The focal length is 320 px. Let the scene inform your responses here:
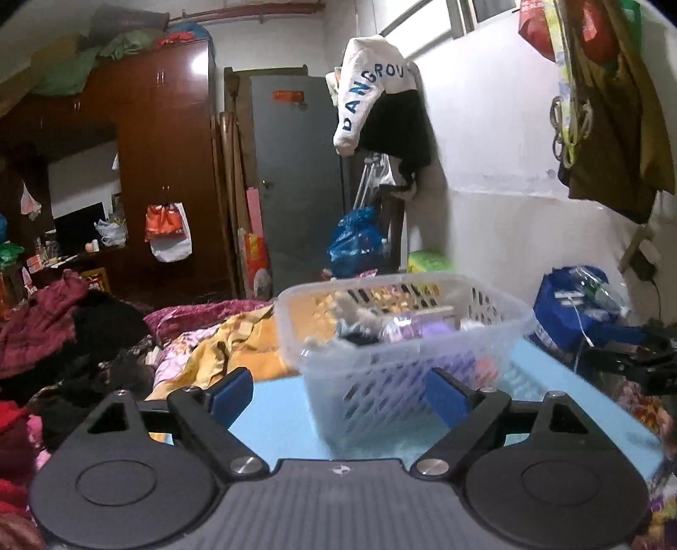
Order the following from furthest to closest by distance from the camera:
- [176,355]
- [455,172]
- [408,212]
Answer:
1. [408,212]
2. [455,172]
3. [176,355]

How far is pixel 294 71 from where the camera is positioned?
229.3 cm

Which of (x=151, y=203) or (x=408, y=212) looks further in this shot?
(x=151, y=203)

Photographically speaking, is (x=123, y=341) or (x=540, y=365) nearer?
(x=540, y=365)

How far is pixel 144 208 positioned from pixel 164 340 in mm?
1428

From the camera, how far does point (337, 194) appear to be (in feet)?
8.86

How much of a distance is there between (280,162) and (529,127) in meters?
2.12

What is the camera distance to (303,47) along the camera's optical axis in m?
2.26

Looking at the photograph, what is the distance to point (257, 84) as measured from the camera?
2148mm

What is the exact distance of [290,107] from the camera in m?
2.30

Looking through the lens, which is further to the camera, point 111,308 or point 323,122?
point 323,122

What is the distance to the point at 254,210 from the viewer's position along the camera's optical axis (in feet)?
8.44

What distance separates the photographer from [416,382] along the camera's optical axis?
0.30m

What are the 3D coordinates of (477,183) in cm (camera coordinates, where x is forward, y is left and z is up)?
(107.3, -54.2, 45.3)

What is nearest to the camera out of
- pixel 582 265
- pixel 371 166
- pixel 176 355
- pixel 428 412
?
pixel 428 412

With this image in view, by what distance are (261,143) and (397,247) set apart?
1517mm

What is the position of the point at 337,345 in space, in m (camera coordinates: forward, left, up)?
(0.289, 0.000, -0.040)

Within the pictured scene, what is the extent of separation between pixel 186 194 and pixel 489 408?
7.975ft

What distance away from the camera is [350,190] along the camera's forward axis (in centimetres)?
271.2

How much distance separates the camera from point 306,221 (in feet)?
8.84

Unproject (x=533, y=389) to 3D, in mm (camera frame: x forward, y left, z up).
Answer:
(372, -278, -125)

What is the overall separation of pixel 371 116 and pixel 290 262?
174.1 cm

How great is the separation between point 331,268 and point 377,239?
0.972 ft
